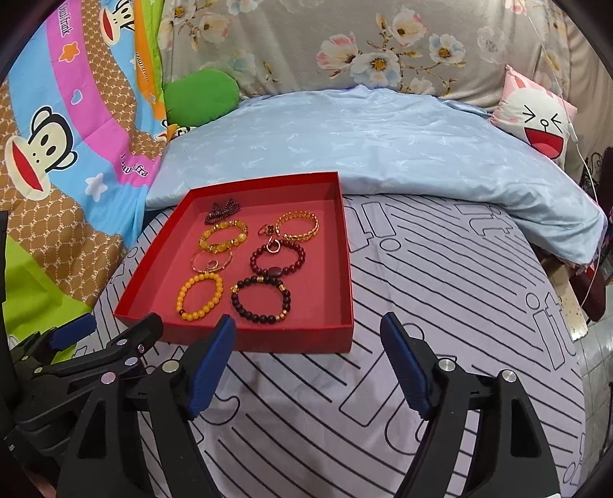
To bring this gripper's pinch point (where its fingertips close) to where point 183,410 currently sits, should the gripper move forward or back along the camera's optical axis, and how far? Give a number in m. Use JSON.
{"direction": "back", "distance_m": 0.075}

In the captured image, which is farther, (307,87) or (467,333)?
(307,87)

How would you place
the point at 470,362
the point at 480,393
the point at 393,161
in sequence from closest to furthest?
the point at 480,393 → the point at 470,362 → the point at 393,161

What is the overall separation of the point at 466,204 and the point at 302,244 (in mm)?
278

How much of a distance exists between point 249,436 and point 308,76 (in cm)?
114.3

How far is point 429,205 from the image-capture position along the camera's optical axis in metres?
0.32

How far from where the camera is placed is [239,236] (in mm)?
307

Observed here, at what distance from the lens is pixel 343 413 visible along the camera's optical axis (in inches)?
6.15

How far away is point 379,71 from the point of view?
755 mm

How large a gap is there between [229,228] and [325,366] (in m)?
0.24

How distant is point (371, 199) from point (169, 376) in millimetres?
339

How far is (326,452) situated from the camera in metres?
0.14

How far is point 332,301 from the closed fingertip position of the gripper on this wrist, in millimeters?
104

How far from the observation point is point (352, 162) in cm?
36.7

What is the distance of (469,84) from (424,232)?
3.266 ft

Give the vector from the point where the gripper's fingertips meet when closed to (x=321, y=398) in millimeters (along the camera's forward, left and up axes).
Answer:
(39, -10, -77)

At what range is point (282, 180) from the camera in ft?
1.09

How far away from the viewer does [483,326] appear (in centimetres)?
18.3

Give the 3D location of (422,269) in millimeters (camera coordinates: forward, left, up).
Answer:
(244, -128, -13)

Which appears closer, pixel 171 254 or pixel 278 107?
pixel 171 254

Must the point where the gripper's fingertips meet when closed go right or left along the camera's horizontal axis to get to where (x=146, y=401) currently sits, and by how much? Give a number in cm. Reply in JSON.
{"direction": "left", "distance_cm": 5.6}

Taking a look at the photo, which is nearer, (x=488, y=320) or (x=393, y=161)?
(x=488, y=320)

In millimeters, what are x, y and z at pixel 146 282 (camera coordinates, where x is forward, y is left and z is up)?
(243, 198, -31)

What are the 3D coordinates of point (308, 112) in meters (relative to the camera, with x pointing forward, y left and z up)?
(0.653, -0.004, 0.462)

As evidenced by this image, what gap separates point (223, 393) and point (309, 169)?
328mm

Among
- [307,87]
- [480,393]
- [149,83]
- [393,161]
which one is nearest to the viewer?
[480,393]

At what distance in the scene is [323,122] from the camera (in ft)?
1.80
